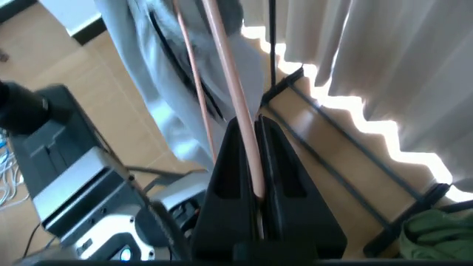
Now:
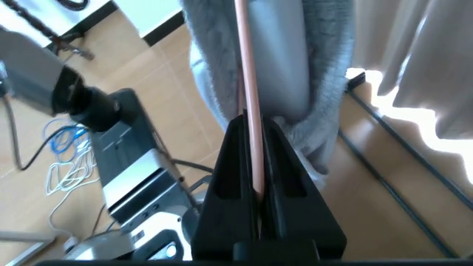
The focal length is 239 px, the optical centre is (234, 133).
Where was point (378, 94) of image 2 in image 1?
[315, 85]
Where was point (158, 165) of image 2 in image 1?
[103, 164]
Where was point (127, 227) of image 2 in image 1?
[70, 238]
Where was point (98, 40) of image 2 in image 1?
[13, 38]
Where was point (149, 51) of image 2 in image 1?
[81, 51]
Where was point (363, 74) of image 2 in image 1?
[301, 69]
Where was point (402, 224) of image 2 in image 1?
[344, 201]
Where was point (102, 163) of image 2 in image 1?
[31, 171]
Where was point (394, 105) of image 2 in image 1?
[329, 94]
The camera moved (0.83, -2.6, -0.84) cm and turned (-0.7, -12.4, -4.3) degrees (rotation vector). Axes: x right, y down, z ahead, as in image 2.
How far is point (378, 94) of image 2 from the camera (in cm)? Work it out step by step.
Match in image 1: (315, 85)
Lens distortion: small
With the camera's turn undone = (315, 85) rotated by (0.7, 12.4, 4.3) degrees = (383, 86)
Shift in y = 86 − 94 = -8 px, too small to triangulate
Depth by eye ≈ 99.2 cm
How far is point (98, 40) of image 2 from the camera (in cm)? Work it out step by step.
Match in image 1: (13, 38)
Lens distortion: small
With the camera's turn undone = (13, 38) rotated by (0.7, 12.4, 4.3) degrees = (99, 37)
Shift in y = 37 − 40 = -3 px, too small to triangulate
Depth by eye ≈ 218.8 cm
